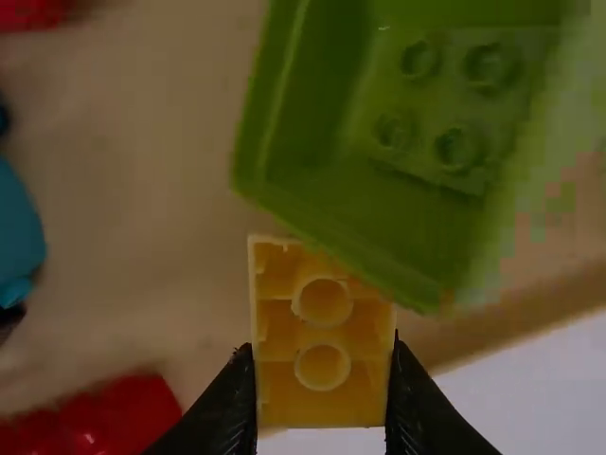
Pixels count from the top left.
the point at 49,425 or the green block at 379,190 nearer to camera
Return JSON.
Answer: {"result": "green block at 379,190"}
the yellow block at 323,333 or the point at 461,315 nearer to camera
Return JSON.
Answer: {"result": "yellow block at 323,333"}
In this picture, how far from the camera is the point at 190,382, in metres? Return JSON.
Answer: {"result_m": 0.123}
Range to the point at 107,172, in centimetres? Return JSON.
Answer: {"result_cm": 10.6}
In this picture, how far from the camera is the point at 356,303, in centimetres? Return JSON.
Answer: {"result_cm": 8.7}
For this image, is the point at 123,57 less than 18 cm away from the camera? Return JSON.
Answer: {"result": true}
